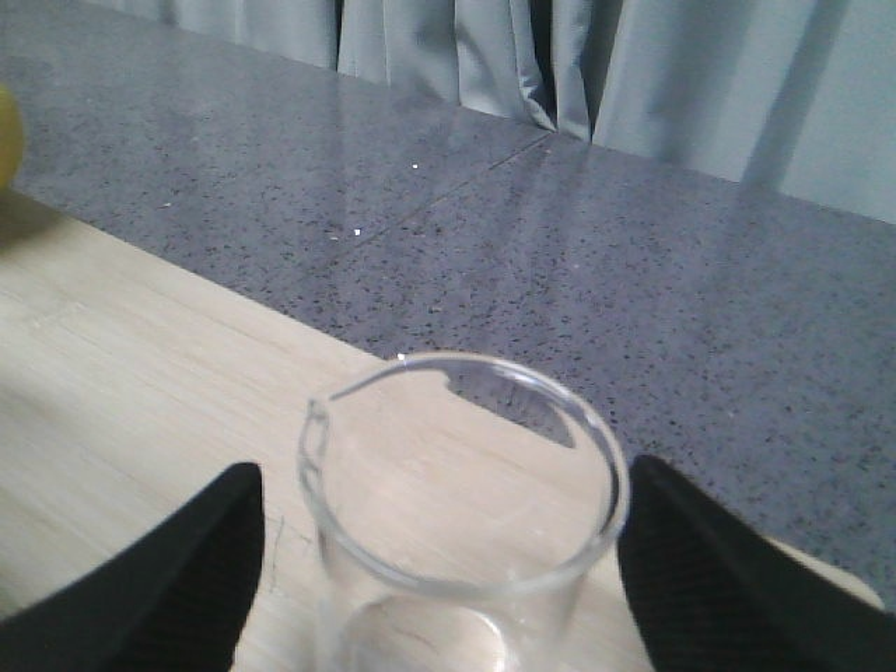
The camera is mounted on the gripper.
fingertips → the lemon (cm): 22
